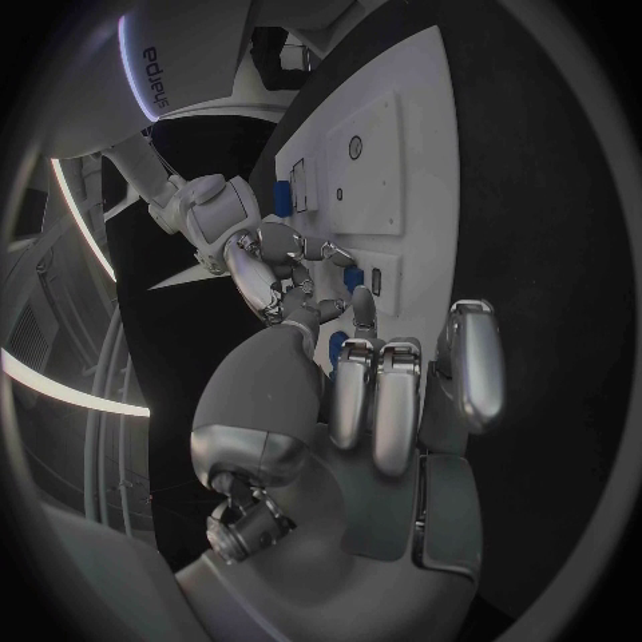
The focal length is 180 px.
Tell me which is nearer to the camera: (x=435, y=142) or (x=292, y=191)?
(x=435, y=142)

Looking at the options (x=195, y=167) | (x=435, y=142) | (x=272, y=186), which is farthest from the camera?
(x=195, y=167)

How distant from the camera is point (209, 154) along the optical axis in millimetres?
1021

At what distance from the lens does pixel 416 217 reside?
134mm

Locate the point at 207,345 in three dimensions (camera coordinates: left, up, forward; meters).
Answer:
(0.949, -0.160, 1.316)

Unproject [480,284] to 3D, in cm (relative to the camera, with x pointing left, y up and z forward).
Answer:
(-11.7, 2.2, 10.5)

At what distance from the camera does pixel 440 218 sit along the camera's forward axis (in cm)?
11.6

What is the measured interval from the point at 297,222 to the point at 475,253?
291mm

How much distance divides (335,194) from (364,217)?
0.057 metres

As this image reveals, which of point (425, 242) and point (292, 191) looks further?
point (292, 191)

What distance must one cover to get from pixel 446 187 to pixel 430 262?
0.051 metres

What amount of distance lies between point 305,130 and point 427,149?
21.5cm

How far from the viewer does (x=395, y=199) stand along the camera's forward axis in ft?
0.456

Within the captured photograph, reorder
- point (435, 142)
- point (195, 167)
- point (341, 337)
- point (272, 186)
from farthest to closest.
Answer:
point (195, 167)
point (272, 186)
point (341, 337)
point (435, 142)

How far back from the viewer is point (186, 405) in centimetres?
125.3

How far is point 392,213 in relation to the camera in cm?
14.5

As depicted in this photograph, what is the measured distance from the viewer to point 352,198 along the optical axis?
0.182 meters

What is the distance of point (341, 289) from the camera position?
0.788 feet

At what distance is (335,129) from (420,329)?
20.7 centimetres

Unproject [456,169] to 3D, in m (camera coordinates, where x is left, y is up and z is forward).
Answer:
(-0.097, 0.089, 0.094)

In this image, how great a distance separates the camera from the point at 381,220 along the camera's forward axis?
0.157 metres

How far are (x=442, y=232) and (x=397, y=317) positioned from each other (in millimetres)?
81

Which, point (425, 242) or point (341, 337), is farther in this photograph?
point (341, 337)
